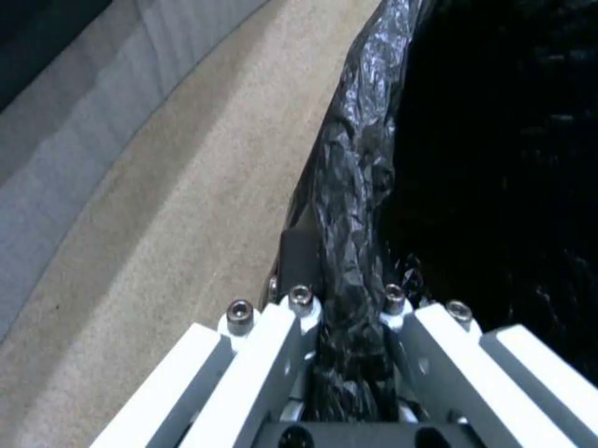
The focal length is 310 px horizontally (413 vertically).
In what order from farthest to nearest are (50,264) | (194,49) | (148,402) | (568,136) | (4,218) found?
(194,49), (50,264), (4,218), (568,136), (148,402)

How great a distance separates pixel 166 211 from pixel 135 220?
0.147ft

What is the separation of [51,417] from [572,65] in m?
0.540

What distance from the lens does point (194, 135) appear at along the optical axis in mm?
516

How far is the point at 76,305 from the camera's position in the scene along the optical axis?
0.402 m

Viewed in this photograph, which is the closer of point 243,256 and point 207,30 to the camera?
point 243,256

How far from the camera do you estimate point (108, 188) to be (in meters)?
0.469

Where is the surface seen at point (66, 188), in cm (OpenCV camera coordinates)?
(-32.5, -3.5, 41.7)

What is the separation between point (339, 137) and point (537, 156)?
16.3 cm

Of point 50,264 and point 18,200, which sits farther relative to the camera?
point 50,264

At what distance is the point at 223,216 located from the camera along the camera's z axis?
1.517 feet

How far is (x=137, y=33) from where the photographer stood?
0.432 m

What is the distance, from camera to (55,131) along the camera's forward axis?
37.7cm

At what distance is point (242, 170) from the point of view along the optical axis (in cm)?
49.5

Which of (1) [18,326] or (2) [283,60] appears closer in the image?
(1) [18,326]

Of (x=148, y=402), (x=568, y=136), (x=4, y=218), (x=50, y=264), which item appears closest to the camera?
(x=148, y=402)

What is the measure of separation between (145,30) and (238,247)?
275 millimetres

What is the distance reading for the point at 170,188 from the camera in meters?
0.475

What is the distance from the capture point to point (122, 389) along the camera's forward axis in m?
0.368

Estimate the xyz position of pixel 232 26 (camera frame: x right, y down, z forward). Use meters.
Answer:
(-0.136, -0.296, 0.607)

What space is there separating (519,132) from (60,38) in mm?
404

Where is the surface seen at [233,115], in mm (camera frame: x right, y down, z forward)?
(-118, -143, 537)

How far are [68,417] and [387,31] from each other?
17.69 inches
